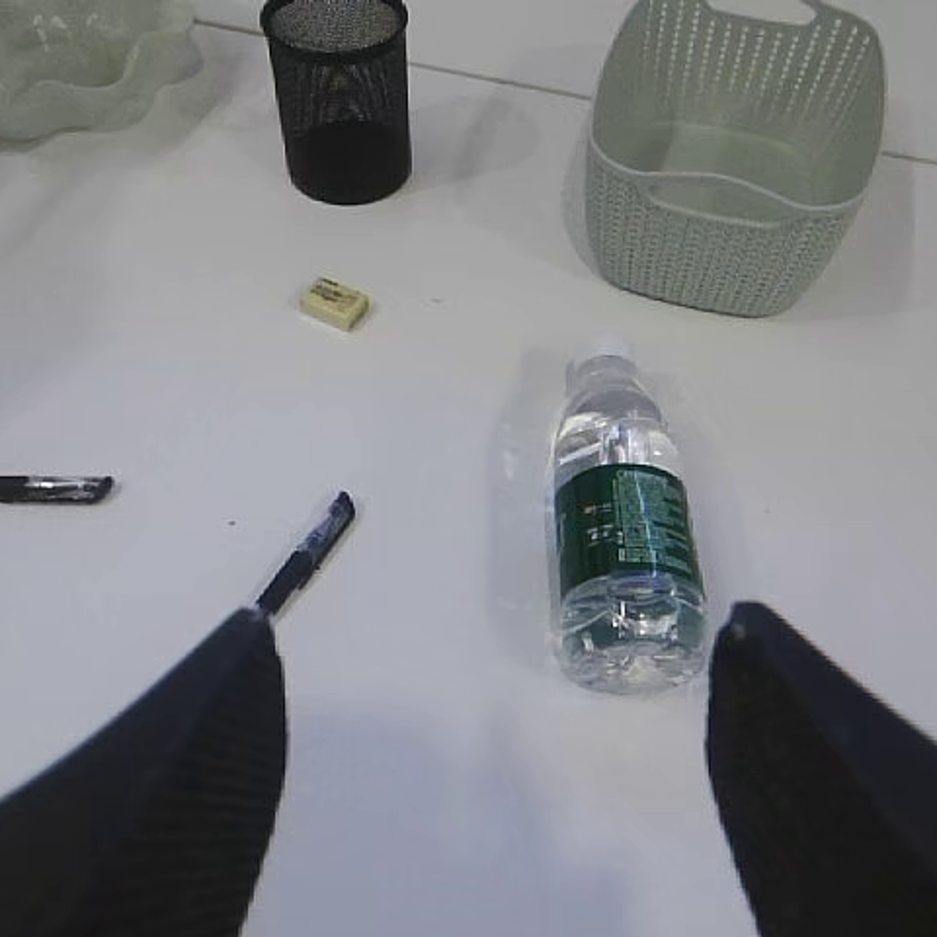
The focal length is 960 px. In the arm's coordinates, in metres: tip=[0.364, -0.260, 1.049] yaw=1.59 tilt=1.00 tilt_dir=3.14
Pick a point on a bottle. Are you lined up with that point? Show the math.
Bottle: at (629, 629)
Going straight down, the gripper lands at: (456, 909)
Offset right in the image ≈ 0.067 m
Offset up in the image ≈ 0.092 m
Image right, in the arm's axes = (cos(yaw), sin(yaw)) = (cos(1.59), sin(1.59)) = (-0.019, 1.000)
Image up, in the arm's axes = (-sin(yaw), cos(yaw)) = (-1.000, -0.019)
Move = offset right × image right + offset up × image up = 0.067 × (-0.019, 1.000) + 0.092 × (-1.000, -0.019) = (-0.093, 0.065) m
Goal = tip + move = (0.364, -0.260) + (-0.093, 0.065) = (0.271, -0.195) m
Length of the move = √((-0.093)² + 0.065²) = 0.113 m
Lined up (within 0.02 m)? 0.113 ≥ 0.02, so no
